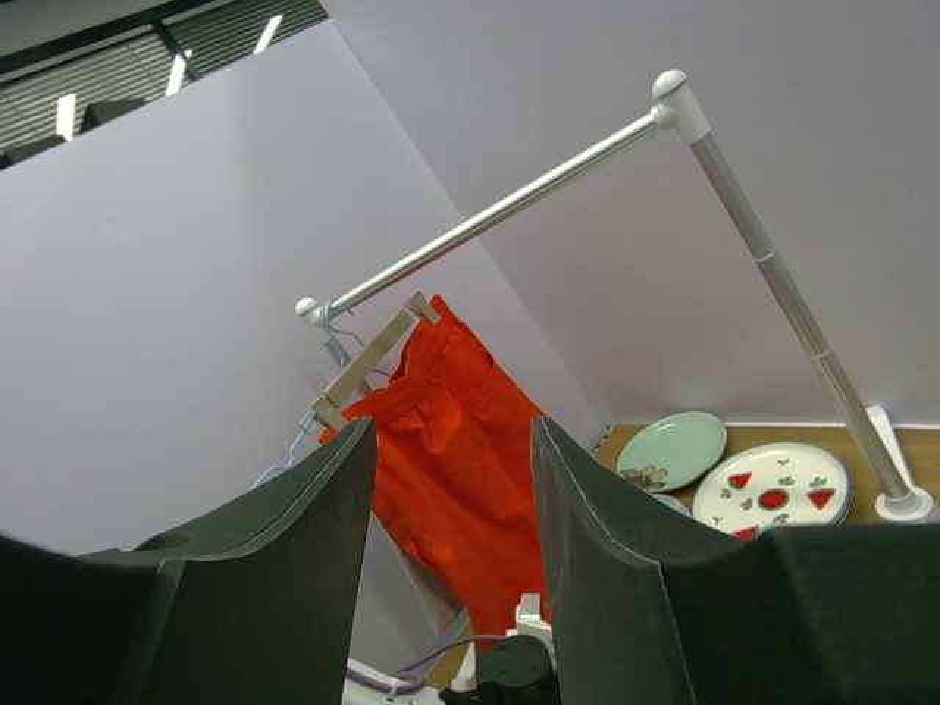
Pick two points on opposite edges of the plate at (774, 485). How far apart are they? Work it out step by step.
Physical span ≈ 20.3 cm
Opposite edges: (693, 503), (848, 475)
Span in the image = √((848 − 693)² + (503 − 475)²) = 158 px
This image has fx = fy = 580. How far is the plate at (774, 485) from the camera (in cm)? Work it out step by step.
Depth = focal length × physical span / span in the image = 580 × 20.3 / 158 = 74.5 cm
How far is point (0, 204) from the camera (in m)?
0.701
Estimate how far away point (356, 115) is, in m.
0.984
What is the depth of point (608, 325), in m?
1.045
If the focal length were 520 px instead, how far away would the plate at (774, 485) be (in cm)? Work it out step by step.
Depth = focal length × physical span / span in the image = 520 × 20.3 / 158 = 66.8 cm
